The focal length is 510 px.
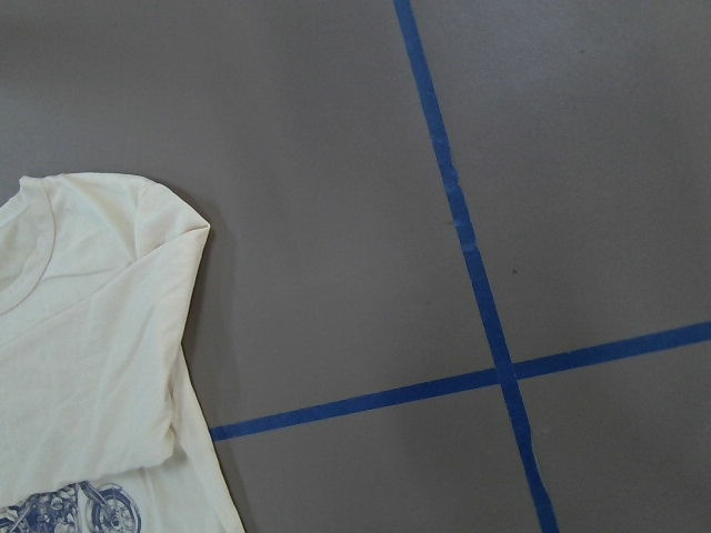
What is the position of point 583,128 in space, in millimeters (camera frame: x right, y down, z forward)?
(129, -78, 292)

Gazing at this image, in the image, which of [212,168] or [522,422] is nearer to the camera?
[522,422]

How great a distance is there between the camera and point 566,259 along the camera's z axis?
295 mm

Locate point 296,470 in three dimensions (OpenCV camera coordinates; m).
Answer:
(-0.041, 0.140, 0.350)

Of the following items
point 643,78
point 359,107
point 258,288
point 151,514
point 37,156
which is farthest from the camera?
point 37,156

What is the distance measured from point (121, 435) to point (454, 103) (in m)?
0.321

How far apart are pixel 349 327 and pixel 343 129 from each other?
0.428 ft

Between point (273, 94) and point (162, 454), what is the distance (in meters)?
0.259

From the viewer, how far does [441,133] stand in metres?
0.318

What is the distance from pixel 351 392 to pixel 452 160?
6.38 inches

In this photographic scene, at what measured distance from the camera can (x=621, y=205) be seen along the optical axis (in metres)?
0.286

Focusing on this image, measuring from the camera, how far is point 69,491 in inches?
16.23

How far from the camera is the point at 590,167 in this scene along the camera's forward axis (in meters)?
0.291

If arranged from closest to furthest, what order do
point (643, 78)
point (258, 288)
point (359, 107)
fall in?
point (643, 78)
point (359, 107)
point (258, 288)

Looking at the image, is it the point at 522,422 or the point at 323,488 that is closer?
the point at 522,422

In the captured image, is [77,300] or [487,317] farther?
[77,300]

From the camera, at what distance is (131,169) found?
0.395 meters

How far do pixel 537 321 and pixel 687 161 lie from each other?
4.61 inches

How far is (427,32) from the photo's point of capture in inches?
12.62

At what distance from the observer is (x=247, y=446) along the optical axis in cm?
36.1

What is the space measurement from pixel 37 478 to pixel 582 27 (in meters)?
0.505

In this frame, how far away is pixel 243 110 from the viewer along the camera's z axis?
0.363 metres

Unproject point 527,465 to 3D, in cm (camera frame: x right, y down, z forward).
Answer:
(10.0, 11.8, 30.2)
